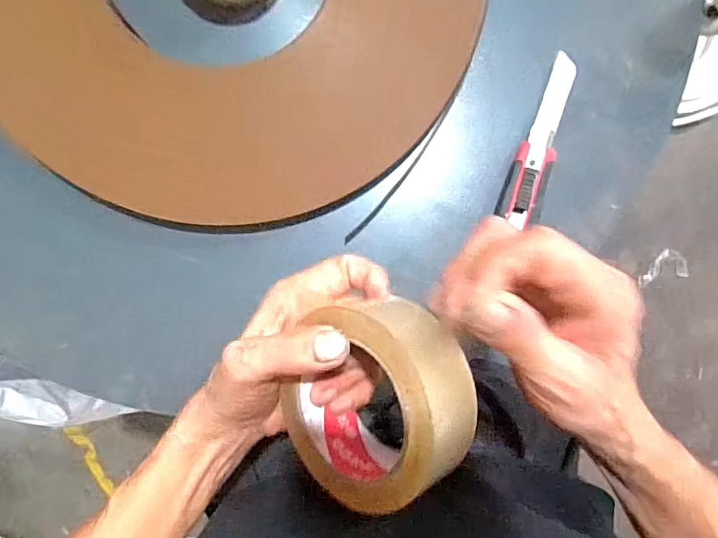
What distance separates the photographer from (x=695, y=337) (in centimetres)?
138.6

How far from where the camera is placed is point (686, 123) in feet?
4.597

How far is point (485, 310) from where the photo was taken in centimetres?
20.9

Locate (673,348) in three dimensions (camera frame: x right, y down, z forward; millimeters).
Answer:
(902, 230, 1370)

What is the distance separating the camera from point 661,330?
4.540ft

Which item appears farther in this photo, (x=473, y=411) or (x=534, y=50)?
(x=534, y=50)

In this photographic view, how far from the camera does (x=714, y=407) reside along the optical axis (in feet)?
4.706

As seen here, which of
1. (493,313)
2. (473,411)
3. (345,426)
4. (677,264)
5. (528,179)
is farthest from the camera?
(677,264)

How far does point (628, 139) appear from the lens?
40.8cm

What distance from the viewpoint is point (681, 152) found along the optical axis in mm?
1432

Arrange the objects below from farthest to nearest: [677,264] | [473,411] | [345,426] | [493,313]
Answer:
1. [677,264]
2. [345,426]
3. [473,411]
4. [493,313]

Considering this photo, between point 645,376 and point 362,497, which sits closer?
point 362,497

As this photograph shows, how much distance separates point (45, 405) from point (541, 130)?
0.708 m

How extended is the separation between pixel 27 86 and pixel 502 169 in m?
0.367

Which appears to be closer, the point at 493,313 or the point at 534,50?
the point at 493,313

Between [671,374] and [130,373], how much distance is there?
1.477 meters

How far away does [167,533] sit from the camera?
310mm

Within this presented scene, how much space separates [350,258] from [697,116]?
148.1 cm

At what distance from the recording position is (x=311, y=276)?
0.976 feet

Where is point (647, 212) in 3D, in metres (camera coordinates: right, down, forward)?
(0.848, -0.161, 1.443)

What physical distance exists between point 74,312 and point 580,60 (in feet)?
1.509

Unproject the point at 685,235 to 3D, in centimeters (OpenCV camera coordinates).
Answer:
(95.7, -9.4, 142.9)

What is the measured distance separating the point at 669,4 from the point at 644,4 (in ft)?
0.063
